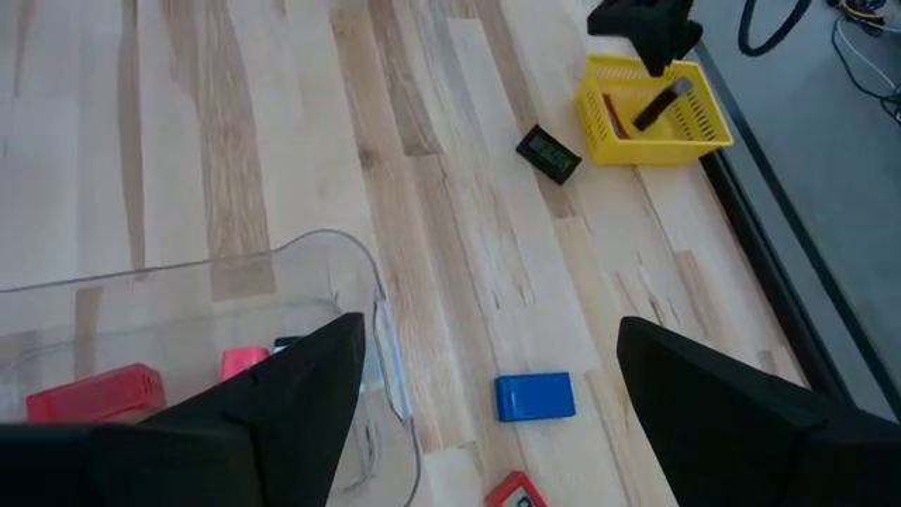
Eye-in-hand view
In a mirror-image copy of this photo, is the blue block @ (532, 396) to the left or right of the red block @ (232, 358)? Left.
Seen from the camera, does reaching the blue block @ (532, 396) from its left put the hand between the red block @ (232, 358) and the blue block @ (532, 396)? Yes.
